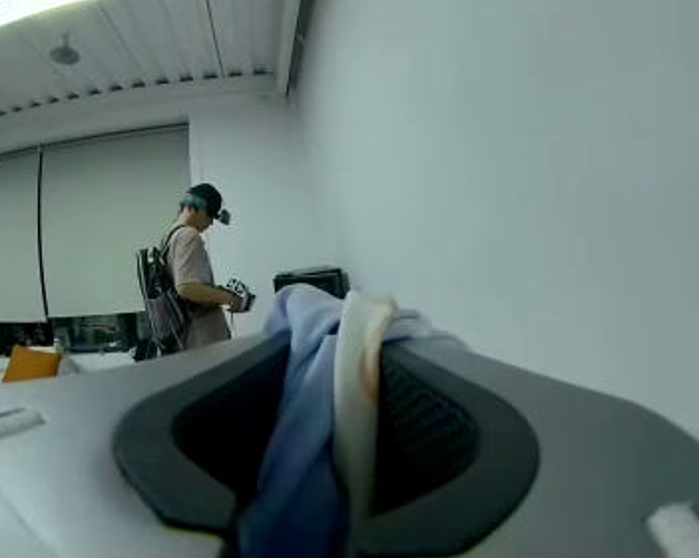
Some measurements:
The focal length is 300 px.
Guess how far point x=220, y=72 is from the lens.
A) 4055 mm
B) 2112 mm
B

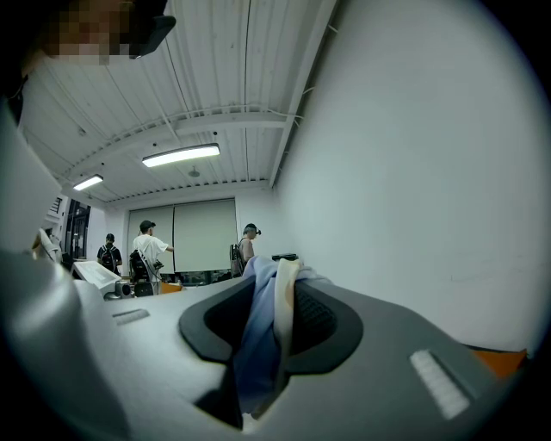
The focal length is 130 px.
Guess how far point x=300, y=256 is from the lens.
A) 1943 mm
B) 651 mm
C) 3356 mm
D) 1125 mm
A

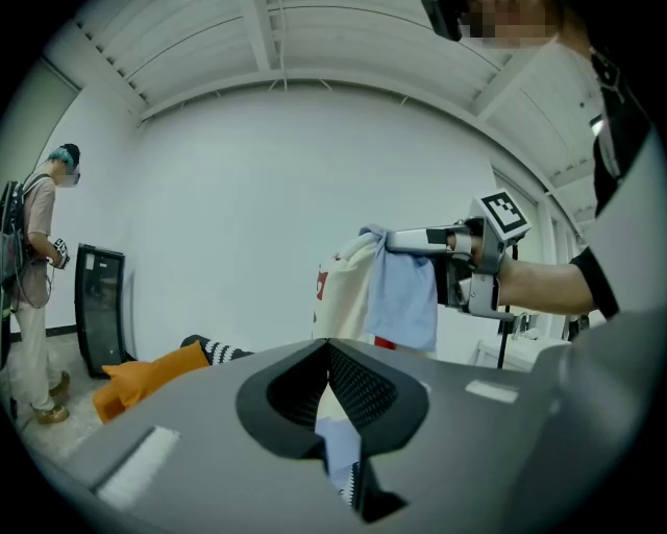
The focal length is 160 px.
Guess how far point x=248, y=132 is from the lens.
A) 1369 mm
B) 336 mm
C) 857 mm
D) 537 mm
C

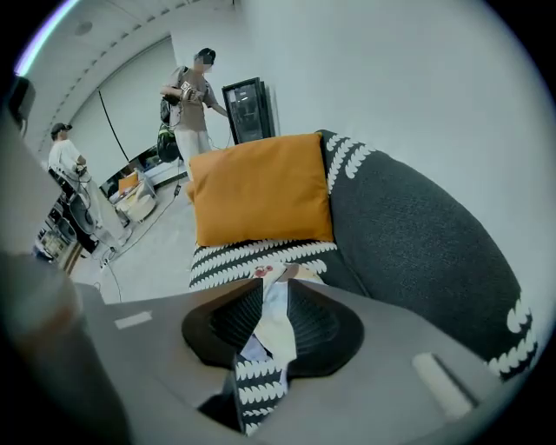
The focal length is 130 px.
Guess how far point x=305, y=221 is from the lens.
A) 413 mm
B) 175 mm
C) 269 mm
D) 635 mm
A

